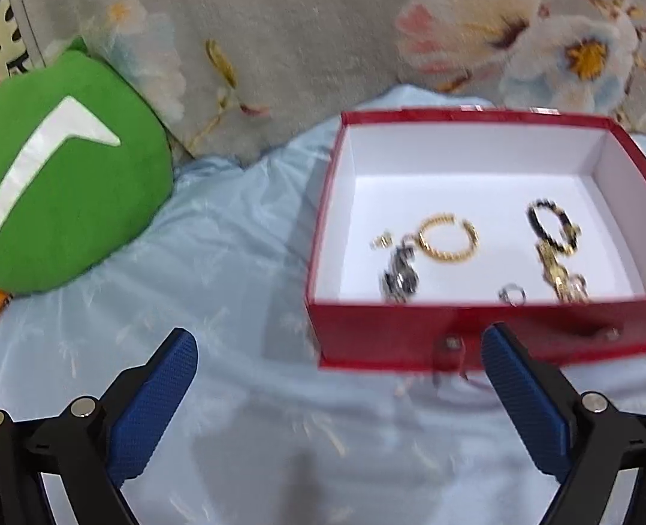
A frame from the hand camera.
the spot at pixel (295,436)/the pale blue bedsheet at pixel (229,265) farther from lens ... pale blue bedsheet at pixel (229,265)
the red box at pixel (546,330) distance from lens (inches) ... 8
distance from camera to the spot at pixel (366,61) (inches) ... 15
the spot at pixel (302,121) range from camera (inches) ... 18
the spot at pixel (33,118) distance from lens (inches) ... 13
